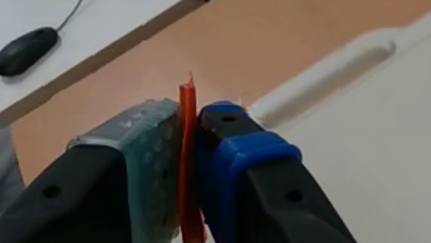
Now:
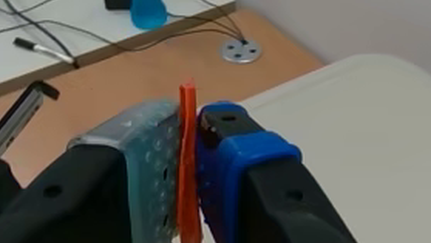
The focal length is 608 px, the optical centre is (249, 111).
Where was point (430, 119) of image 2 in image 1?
out of view
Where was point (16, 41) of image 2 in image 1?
out of view
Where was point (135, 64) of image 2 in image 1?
out of view
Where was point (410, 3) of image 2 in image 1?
out of view
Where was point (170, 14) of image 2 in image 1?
out of view
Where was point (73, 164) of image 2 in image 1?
on the gripper
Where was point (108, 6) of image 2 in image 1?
out of view
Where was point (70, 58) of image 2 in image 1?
out of view
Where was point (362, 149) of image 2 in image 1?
out of view
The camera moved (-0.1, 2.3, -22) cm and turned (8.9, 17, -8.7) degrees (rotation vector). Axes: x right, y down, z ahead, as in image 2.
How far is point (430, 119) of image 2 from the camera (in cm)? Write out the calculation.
Same point in image 1: out of view, so can't triangulate
Depth by eye ≈ 61.8 cm
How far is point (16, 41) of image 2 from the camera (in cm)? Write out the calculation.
Same point in image 1: out of view, so can't triangulate
Depth by eye ≈ 110.9 cm
